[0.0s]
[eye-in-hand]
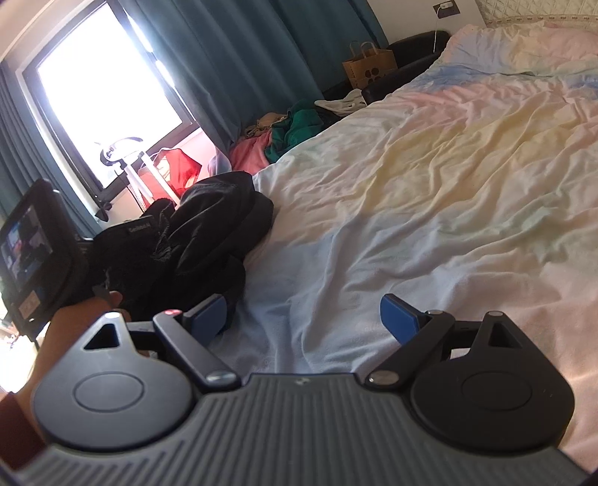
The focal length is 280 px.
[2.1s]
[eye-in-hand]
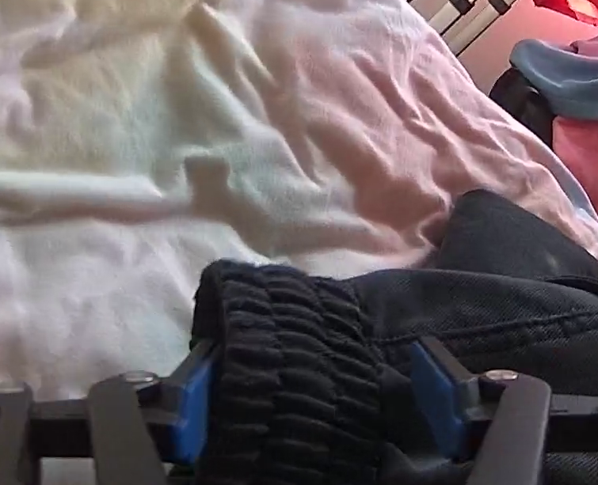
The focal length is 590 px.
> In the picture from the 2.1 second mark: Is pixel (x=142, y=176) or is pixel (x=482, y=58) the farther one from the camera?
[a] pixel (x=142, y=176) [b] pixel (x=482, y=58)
[b]
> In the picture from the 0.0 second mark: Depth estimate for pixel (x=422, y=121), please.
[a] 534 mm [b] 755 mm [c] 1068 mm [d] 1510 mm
[a]
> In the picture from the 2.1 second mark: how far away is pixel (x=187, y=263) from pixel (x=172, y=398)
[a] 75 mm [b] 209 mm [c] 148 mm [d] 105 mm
[c]
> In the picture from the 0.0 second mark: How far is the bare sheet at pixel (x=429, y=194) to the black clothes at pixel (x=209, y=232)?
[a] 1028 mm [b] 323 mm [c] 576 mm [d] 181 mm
[b]
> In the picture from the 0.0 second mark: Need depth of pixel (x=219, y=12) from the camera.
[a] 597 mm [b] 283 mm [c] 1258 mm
[c]
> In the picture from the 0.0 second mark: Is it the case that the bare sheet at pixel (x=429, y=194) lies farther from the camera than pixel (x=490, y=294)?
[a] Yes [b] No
[a]
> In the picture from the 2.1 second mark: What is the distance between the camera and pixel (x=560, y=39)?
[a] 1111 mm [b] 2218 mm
[a]
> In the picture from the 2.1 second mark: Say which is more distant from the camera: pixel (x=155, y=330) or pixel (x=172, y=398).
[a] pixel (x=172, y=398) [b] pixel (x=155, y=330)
[b]
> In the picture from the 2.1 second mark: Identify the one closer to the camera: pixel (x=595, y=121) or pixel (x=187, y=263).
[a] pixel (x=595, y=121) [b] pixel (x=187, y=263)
[b]
